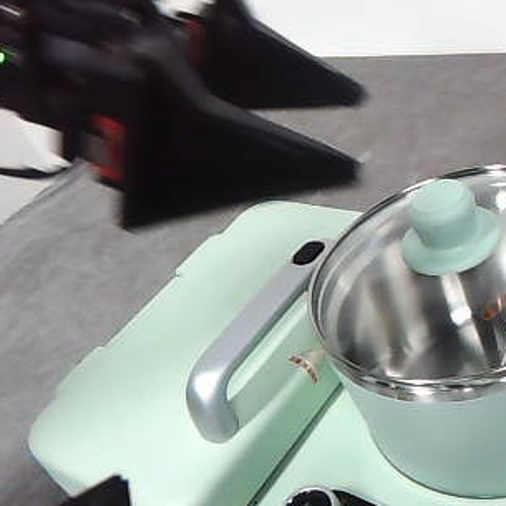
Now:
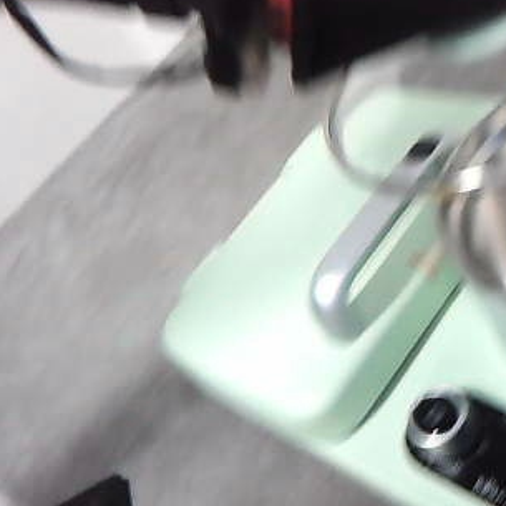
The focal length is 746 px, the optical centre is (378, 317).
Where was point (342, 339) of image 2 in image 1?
[218, 434]
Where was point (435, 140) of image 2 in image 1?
[320, 246]
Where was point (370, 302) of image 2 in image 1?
[250, 399]
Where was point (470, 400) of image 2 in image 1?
[342, 496]
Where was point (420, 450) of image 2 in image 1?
out of view
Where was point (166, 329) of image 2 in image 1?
[33, 428]
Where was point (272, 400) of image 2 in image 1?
[138, 501]
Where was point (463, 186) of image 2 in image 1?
[340, 286]
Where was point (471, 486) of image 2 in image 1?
out of view
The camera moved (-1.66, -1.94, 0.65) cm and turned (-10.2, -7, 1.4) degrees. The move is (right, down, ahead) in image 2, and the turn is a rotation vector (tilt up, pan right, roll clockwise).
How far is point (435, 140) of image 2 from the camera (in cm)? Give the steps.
Match in image 1: (320, 246)
Lens distortion: small
Corrected for the turn = (320, 246) rotated by (10.2, 7, -1.4) degrees = (408, 109)
Disparity in y = 109 − 140 = -31 px
Pixels from centre = 109 − 317 = -208 px
Depth = (focal length × move down − pixels from centre × move ahead) / disparity = (746 × (-1.94) − (-208) × 0.65) / (-31) = (-1447.24 − (-135.2)) / (-31) = -1312.04 / (-31) = 42.3 cm
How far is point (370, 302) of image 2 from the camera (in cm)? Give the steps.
Match in image 1: (250, 399)
Lens distortion: small
Corrected for the turn = (250, 399) rotated by (10.2, 7, -1.4) degrees = (343, 267)
Disparity in y = 267 − 302 = -35 px
Pixels from centre = 267 − 317 = -50 px
Depth = (focal length × move down − pixels from centre × move ahead) / disparity = (746 × (-1.94) − (-50) × 0.65) / (-35) = (-1447.24 − (-32.5)) / (-35) = -1414.74 / (-35) = 40.4 cm
